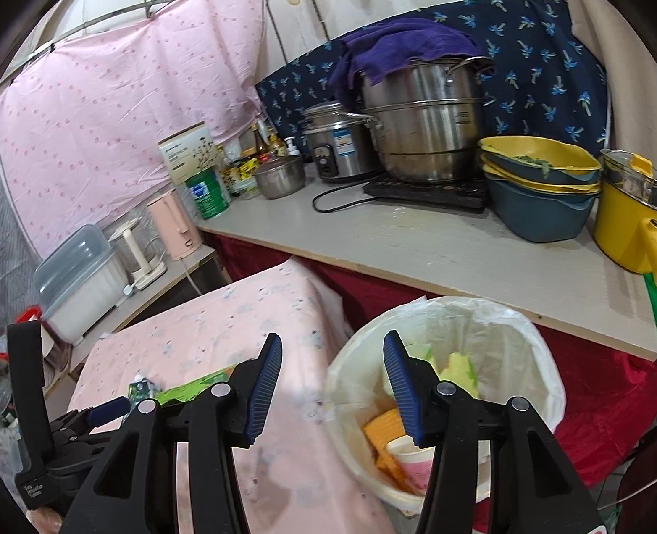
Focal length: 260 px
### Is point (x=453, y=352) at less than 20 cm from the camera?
No

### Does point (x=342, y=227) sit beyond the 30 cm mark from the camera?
Yes

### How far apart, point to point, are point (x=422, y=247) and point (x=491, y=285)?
Close to 13.7 cm.

